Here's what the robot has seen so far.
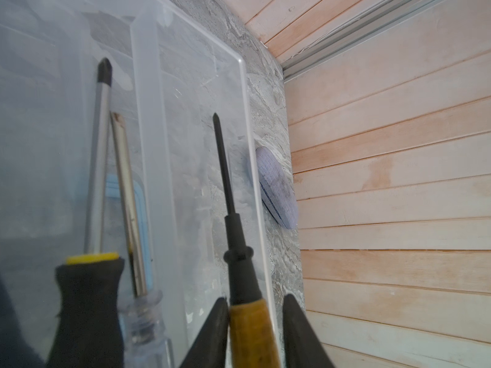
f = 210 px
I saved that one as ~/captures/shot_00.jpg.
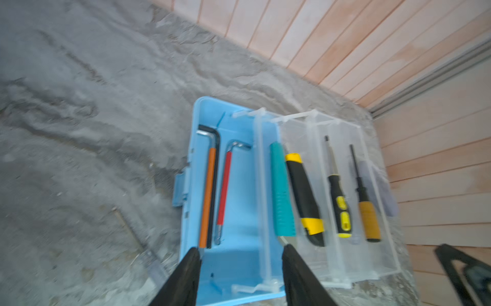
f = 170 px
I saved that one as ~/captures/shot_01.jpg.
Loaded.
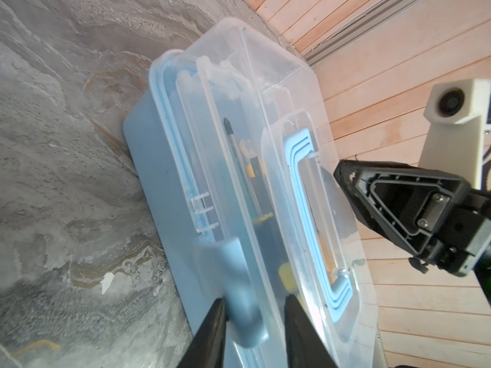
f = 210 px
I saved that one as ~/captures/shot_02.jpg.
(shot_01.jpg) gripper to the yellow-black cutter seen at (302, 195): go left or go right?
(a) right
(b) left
a
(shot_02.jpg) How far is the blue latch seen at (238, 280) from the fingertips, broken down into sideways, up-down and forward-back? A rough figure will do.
1 cm left, 1 cm up, 1 cm forward
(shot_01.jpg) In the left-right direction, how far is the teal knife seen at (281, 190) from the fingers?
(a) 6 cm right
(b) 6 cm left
a
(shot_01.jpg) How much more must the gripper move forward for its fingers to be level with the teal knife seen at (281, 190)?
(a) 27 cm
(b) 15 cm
b
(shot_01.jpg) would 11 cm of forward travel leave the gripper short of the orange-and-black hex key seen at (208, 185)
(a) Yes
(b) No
a
